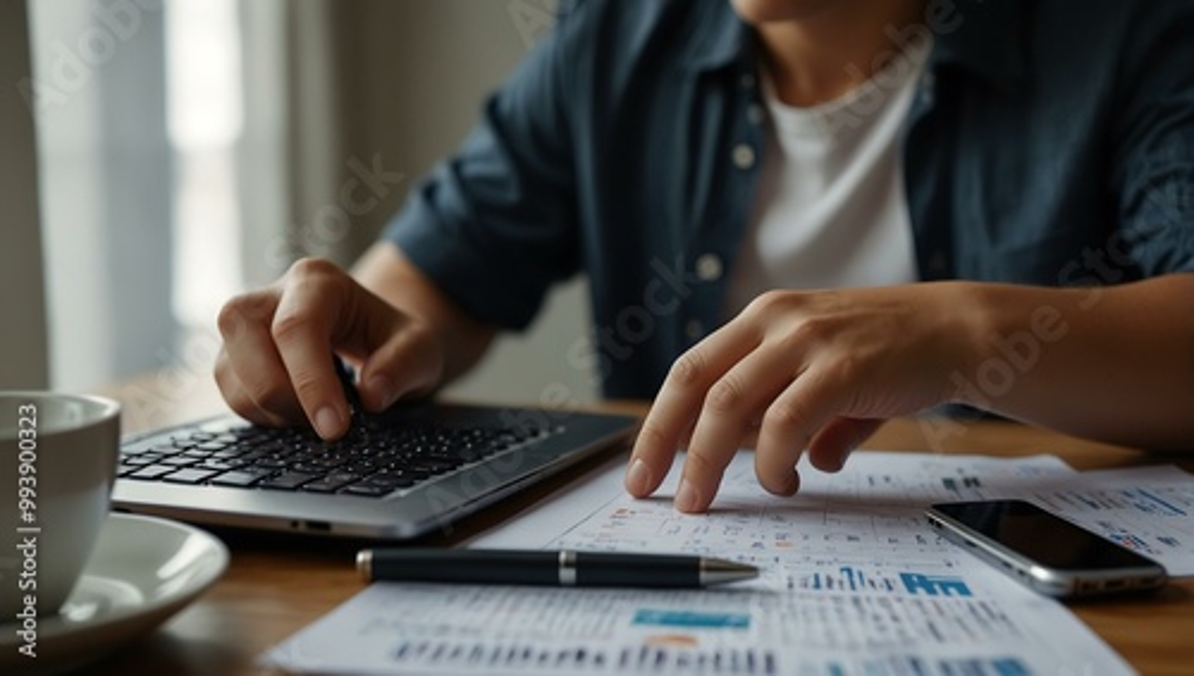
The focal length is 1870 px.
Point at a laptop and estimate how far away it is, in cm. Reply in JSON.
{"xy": [357, 469], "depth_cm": 80.0}
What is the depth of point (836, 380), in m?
0.812
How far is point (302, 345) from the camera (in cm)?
89.3
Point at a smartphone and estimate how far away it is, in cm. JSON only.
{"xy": [1044, 548], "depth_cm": 72.4}
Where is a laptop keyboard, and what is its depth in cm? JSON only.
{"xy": [316, 457], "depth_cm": 82.5}
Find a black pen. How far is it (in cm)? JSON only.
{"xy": [552, 567], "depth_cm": 69.0}
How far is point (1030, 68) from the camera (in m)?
1.202
